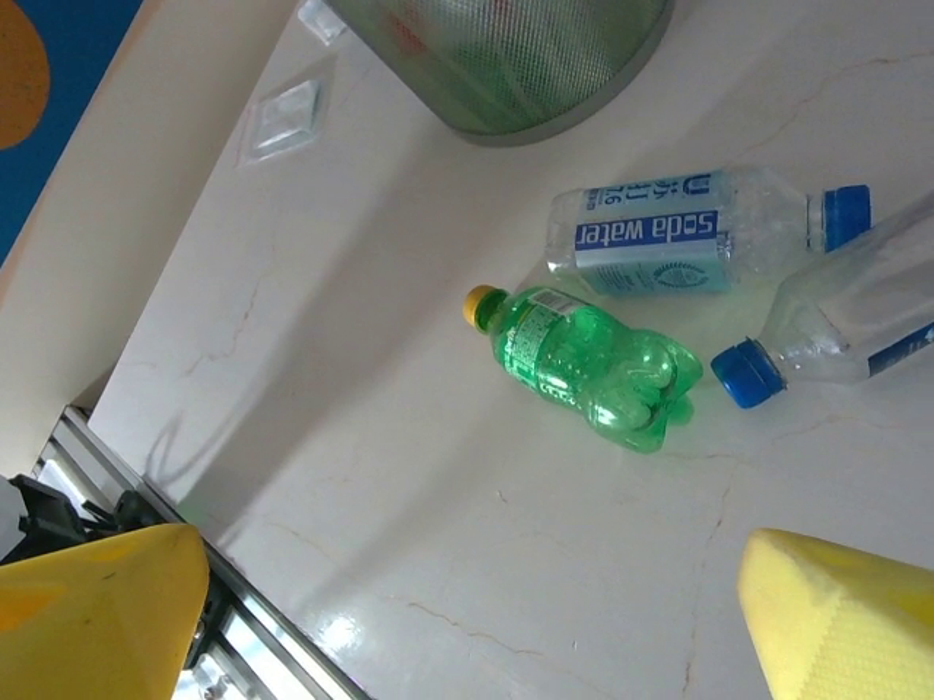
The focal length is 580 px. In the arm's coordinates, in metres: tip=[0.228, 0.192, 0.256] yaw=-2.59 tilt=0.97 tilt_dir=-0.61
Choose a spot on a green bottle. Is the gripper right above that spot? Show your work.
Green bottle: pixel (591, 360)
Spot straight below the gripper: (711, 575)
Offset right in the image: about -0.034 m
Offset up in the image: about 0.104 m
Image right, in the arm's axes = (cos(yaw), sin(yaw)) = (cos(-2.59), sin(-2.59)) = (-0.852, -0.524)
Image up, in the arm's axes = (-sin(yaw), cos(yaw)) = (0.524, -0.852)
Move = offset right * image right + offset up * image up = -0.034 * (-0.852, -0.524) + 0.104 * (0.524, -0.852) = (0.083, -0.071) m
New position = tip + move = (0.228, 0.192) + (0.083, -0.071) = (0.311, 0.121) m
Length of the move = sqrt(0.083^2 + (-0.071)^2) = 0.109 m
Lined up (within 0.02 m)? 0.109 >= 0.02, so no
